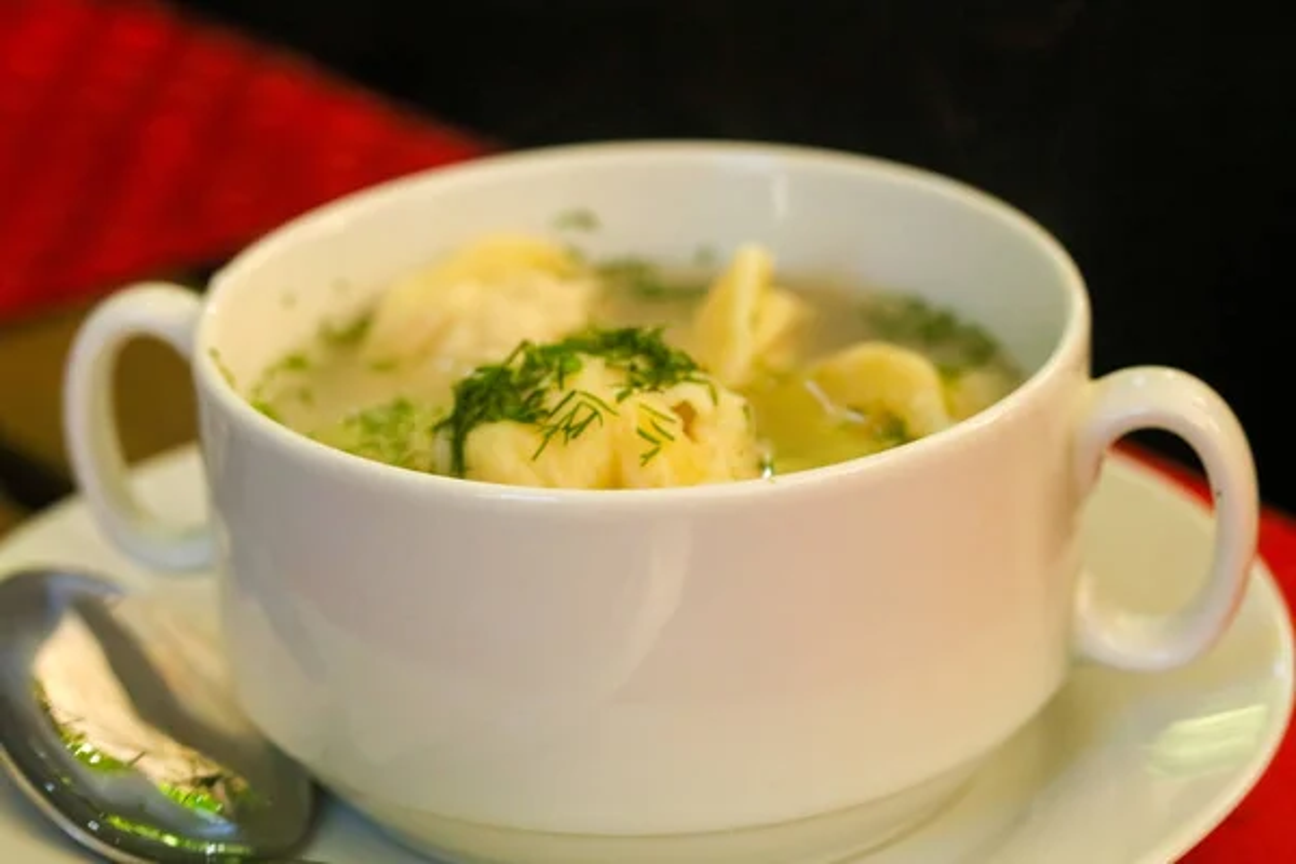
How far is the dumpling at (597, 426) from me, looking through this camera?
29.6cm
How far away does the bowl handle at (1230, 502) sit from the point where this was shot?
30.0cm
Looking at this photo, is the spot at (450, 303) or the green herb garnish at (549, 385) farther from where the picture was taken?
The spot at (450, 303)
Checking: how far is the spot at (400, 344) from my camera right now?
36.2cm
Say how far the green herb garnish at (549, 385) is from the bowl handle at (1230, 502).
8.3cm
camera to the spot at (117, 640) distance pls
34.0cm
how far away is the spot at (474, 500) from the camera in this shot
27.8cm
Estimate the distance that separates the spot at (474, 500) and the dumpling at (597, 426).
2.4cm
